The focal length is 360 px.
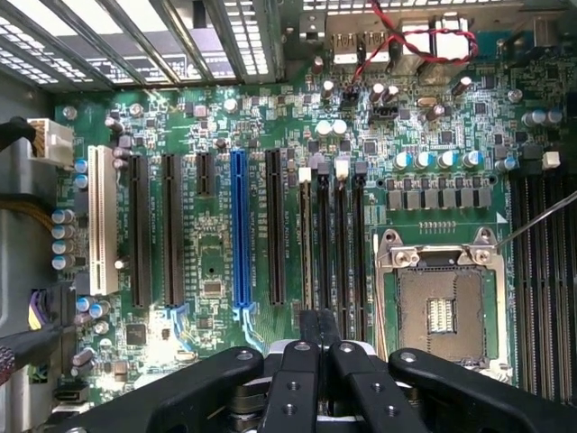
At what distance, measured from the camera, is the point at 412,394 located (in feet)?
0.315

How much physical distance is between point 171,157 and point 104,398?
0.151 m

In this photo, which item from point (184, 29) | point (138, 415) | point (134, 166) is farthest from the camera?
point (134, 166)

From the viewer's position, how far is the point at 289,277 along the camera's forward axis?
0.210 metres

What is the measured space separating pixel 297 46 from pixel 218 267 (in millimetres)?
137

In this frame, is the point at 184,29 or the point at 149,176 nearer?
the point at 184,29

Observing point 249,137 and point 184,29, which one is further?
point 249,137

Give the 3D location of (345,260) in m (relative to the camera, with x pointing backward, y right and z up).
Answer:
(-0.207, 0.034, -0.023)

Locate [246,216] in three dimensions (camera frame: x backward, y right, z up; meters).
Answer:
(-0.208, -0.024, 0.003)

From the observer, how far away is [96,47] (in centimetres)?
16.8

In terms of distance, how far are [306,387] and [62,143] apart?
0.651ft

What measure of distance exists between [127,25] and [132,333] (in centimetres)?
16.6

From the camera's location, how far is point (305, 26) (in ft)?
0.603

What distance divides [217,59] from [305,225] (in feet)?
0.378

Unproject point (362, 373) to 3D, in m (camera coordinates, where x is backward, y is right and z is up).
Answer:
(-0.091, 0.019, -0.039)

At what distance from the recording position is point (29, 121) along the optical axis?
0.193 metres

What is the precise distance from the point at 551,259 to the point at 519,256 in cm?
2.1

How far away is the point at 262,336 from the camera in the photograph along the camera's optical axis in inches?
8.27

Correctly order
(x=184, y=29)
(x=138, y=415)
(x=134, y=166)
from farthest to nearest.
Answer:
1. (x=134, y=166)
2. (x=184, y=29)
3. (x=138, y=415)

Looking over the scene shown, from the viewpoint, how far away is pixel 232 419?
0.096 meters

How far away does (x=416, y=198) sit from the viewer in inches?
8.07

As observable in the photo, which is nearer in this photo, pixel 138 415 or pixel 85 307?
pixel 138 415

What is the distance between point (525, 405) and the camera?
0.077m
